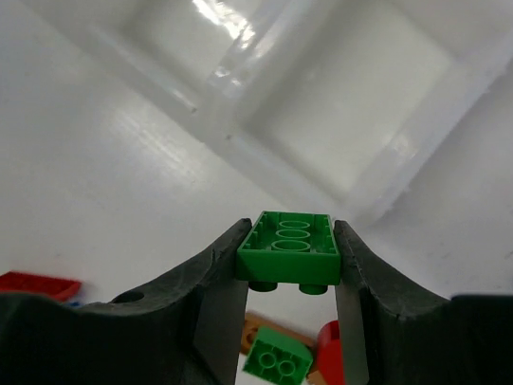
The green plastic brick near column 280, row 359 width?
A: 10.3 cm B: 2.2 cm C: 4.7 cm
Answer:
C
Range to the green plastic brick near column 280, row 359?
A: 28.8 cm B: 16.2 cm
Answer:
A
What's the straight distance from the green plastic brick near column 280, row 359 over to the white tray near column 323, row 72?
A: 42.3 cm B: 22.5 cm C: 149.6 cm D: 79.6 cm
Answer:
B
